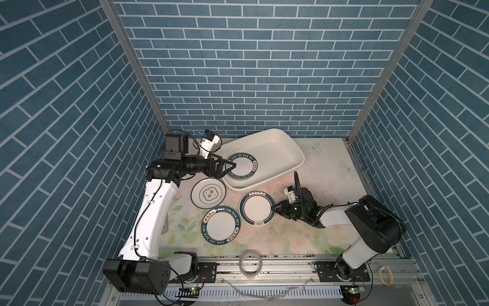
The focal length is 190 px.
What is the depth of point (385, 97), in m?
0.950
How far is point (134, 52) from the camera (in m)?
0.850
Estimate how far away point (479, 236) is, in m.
0.558
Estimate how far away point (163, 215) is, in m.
0.449
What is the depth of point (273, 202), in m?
0.939
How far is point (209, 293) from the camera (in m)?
0.715
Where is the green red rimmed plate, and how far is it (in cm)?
(256, 208), 92.6 cm
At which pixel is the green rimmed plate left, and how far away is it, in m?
(220, 225), 0.867 m
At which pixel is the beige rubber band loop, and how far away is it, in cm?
(391, 274), 73.7 cm
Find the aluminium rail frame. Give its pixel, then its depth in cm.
(282, 282), 73.9 cm
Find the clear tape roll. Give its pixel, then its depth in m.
(249, 276), 0.721 m
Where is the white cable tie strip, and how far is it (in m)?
(270, 298), 0.699 m
